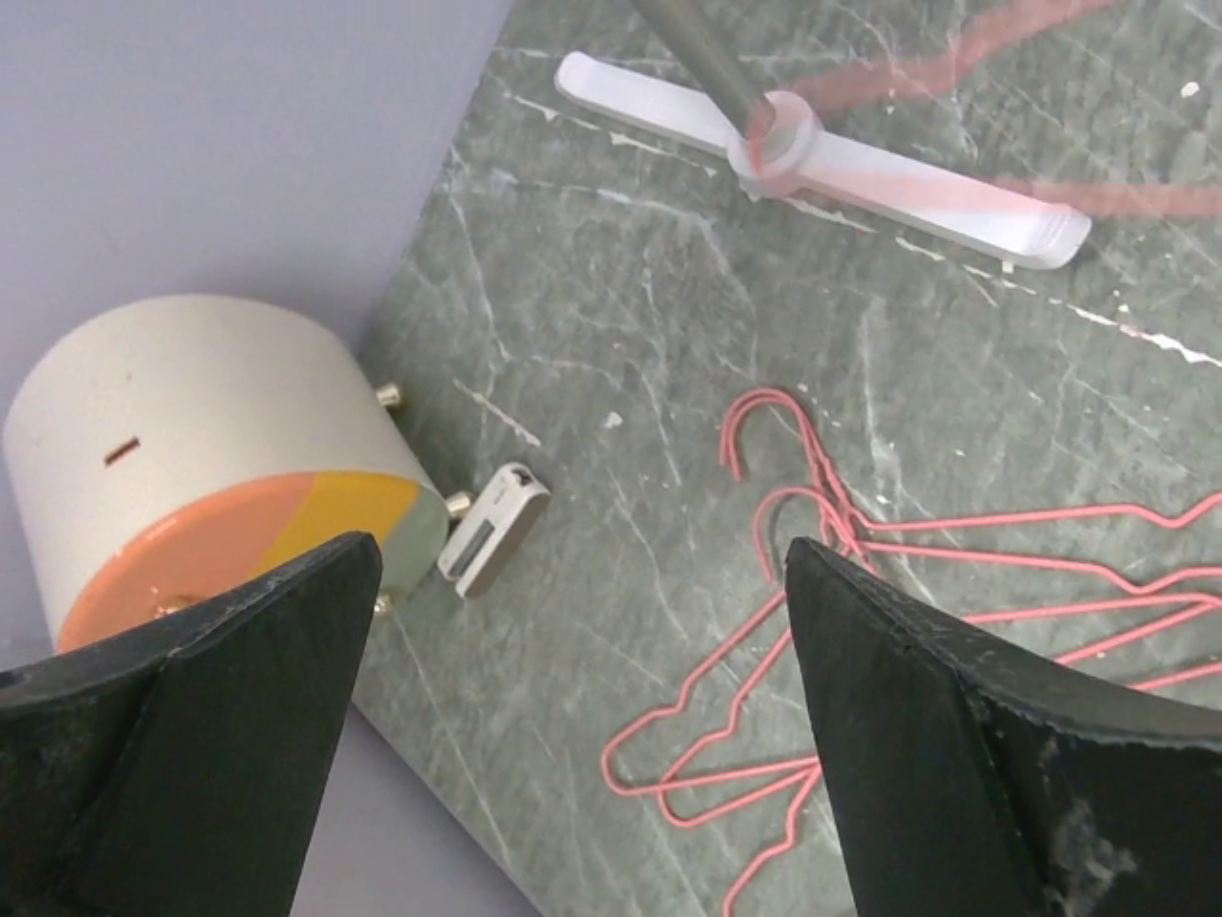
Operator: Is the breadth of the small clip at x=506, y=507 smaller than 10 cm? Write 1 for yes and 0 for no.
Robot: 1
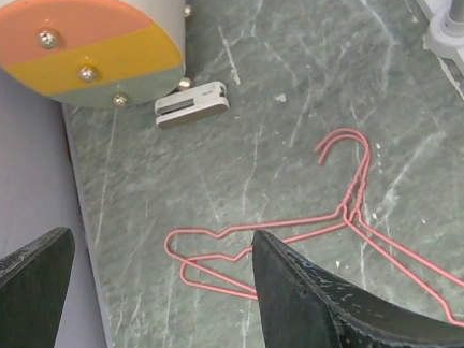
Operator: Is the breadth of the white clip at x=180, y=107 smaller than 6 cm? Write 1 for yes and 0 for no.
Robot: 1
